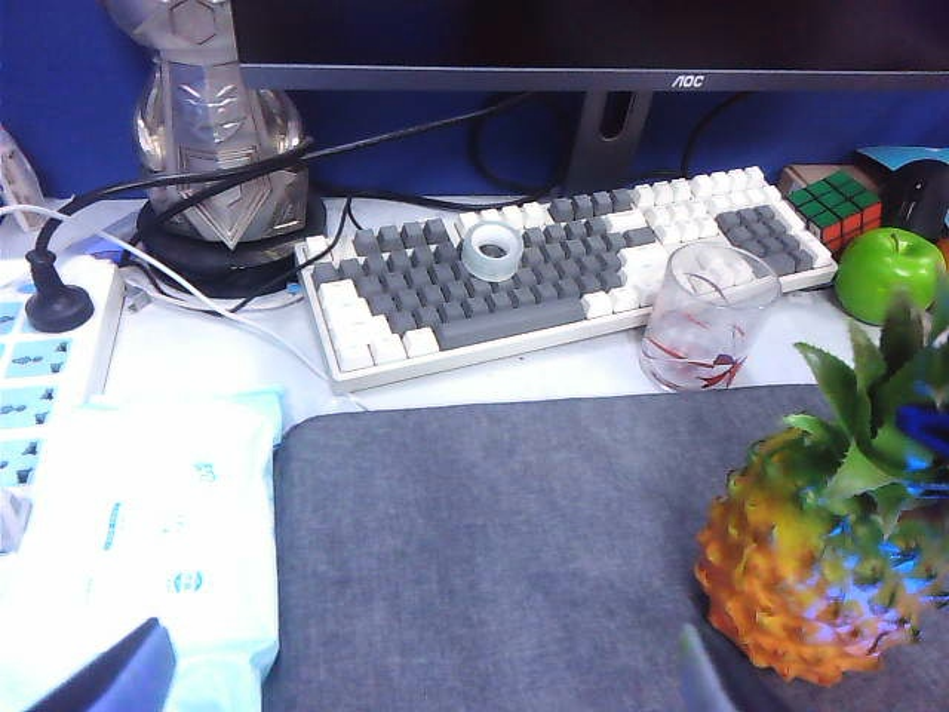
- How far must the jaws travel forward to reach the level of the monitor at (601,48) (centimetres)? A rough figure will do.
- 44 centimetres
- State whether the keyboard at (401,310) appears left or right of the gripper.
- Left
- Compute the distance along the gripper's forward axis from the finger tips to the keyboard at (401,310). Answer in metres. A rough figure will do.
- 0.38 metres
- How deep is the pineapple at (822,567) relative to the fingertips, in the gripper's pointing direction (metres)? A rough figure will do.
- 0.14 metres
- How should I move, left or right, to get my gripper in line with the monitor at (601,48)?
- Right
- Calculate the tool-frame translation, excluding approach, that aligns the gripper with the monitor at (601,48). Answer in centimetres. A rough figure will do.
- Right: 8 centimetres and up: 4 centimetres
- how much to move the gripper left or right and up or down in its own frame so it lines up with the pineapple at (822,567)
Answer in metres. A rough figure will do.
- Right: 0.15 metres and down: 0.13 metres
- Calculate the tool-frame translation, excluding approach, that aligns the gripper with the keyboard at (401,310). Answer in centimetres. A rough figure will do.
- Left: 6 centimetres and down: 13 centimetres
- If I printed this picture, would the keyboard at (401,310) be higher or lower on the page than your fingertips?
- Higher
